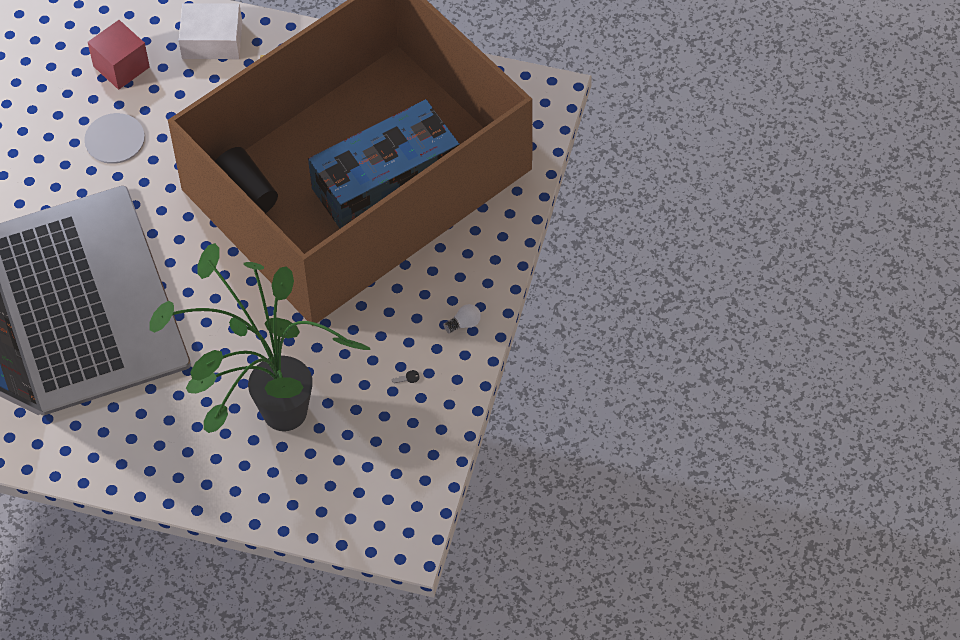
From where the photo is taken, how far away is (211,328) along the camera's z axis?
3.562 metres

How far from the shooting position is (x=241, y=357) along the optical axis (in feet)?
11.605

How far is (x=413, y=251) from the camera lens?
3.614m

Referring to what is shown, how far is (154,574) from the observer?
408.2 centimetres

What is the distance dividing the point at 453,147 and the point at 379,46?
0.245 metres

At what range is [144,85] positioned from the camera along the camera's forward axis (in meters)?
3.778

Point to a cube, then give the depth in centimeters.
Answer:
[118,54], 373.4 centimeters

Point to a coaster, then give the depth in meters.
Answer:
[114, 138], 3.725 meters

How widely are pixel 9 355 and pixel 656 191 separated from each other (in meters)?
1.365

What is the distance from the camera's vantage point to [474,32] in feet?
15.180

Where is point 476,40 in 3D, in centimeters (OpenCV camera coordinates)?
(-0.6, -49.9, 461.7)

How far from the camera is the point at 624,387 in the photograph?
4.245 meters

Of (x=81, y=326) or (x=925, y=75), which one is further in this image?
(x=925, y=75)

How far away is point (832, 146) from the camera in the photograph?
4.487 metres

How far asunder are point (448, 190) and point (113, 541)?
3.071ft

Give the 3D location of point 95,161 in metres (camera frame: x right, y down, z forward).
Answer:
(-0.551, -0.227, 3.710)

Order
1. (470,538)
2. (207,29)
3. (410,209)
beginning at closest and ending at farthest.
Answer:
1. (410,209)
2. (207,29)
3. (470,538)

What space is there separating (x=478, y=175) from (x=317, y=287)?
285mm

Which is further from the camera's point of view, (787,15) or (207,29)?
(787,15)
